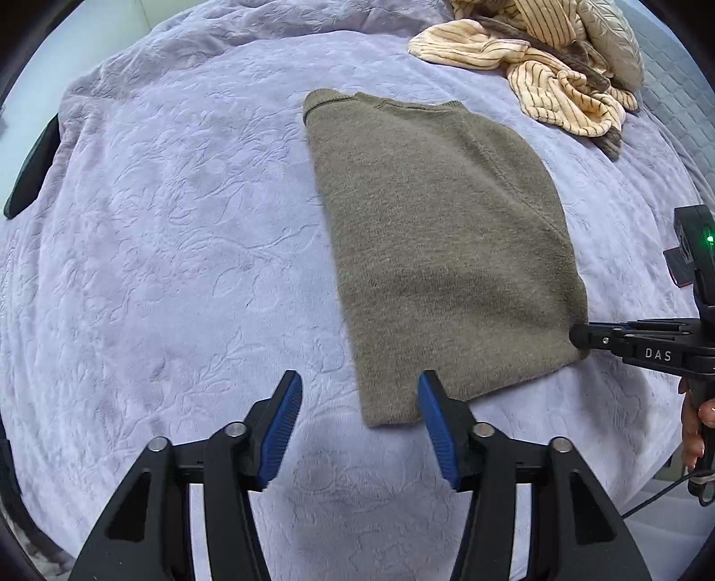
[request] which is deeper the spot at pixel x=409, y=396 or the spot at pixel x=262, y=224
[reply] The farther one is the spot at pixel x=262, y=224.
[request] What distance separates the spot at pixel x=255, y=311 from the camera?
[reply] 7.4 in or so.
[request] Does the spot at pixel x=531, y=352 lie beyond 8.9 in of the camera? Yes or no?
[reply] no
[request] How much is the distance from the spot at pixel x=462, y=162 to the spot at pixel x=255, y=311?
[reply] 7.8 in
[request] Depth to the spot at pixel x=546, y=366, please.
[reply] I'd say 6.7 in.
